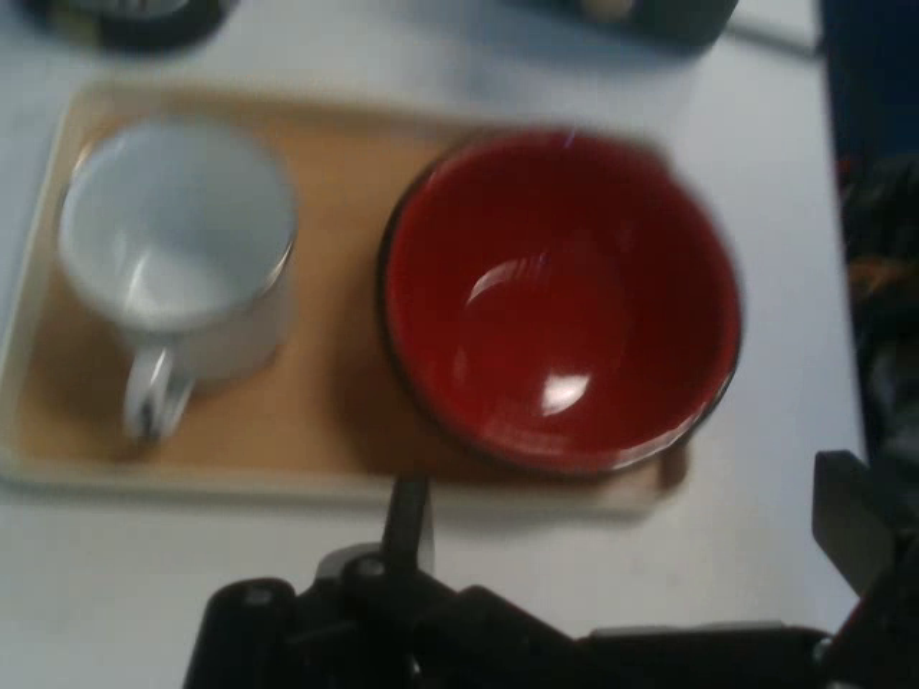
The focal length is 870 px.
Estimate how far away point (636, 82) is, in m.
0.481
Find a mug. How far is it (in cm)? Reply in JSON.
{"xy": [180, 251], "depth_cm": 35.4}
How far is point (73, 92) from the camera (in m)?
0.427
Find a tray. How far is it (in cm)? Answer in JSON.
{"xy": [338, 416], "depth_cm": 38.6}
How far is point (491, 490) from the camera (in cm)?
38.3
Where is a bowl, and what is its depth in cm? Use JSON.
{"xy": [560, 294], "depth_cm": 41.4}
